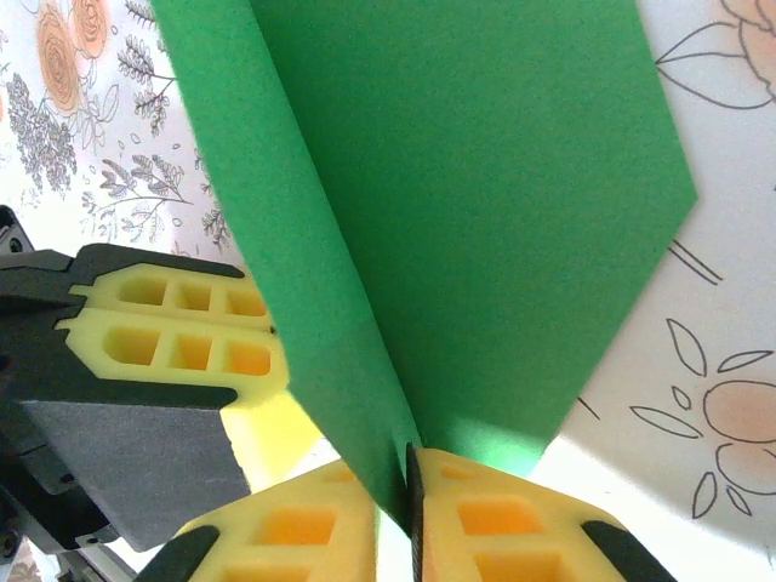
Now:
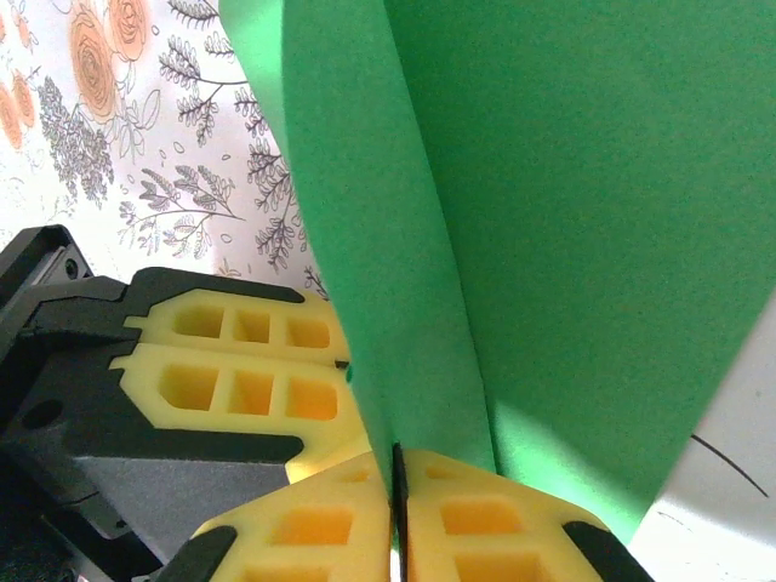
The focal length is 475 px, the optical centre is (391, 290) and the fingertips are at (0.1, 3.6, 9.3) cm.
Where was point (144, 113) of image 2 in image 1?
[105, 106]
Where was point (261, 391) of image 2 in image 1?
[200, 350]
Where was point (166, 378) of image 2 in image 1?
[110, 338]
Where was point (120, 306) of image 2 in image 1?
[66, 275]
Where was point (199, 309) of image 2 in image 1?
[143, 281]
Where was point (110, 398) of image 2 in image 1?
[56, 353]
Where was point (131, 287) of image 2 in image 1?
[77, 260]
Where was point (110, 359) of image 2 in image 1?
[56, 321]
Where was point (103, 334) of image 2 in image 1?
[49, 299]
